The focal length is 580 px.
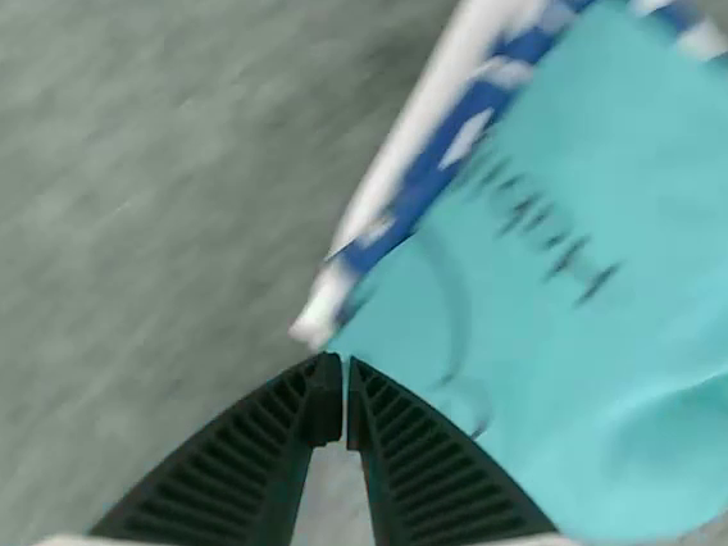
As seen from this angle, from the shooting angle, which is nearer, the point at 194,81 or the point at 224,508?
the point at 224,508

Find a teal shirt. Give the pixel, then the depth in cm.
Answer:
(600,291), 18.7 cm

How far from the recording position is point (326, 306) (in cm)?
21.3

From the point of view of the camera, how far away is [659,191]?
0.600 feet

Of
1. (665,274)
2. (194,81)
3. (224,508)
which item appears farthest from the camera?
(194,81)

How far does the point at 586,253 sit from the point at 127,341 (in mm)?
173

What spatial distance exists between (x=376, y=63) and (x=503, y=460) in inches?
5.92

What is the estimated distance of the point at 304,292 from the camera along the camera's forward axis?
0.757 ft

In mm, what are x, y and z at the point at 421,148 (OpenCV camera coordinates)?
(20, -45, 207)

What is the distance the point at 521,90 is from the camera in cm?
19.0

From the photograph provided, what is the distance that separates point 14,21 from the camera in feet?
0.678

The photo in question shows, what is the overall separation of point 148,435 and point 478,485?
0.180 meters

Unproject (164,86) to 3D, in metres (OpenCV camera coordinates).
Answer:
(-0.072, -0.068, 0.214)

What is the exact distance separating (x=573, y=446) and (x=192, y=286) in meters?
0.150

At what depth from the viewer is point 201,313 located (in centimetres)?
22.9

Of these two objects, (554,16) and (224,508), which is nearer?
(224,508)

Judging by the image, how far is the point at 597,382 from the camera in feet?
0.616

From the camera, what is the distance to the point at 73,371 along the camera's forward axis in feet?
0.750
